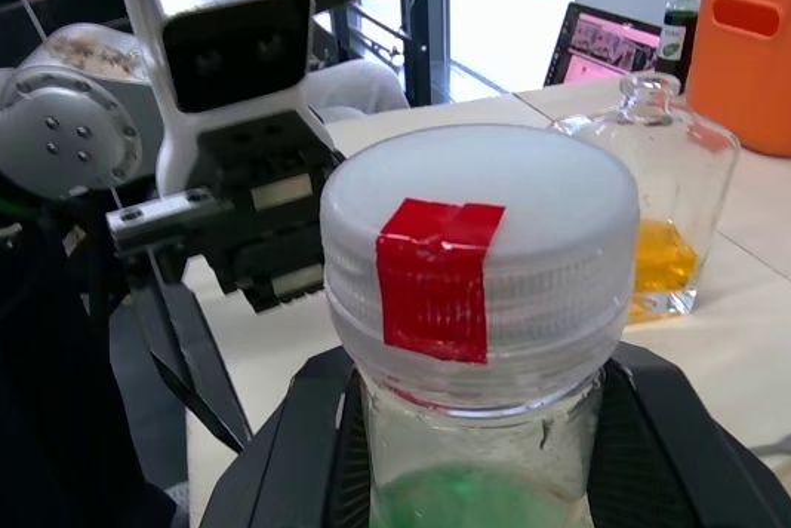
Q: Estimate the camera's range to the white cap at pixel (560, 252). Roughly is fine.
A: Somewhere near 6 cm.
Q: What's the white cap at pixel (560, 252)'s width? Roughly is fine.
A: 4 cm wide.
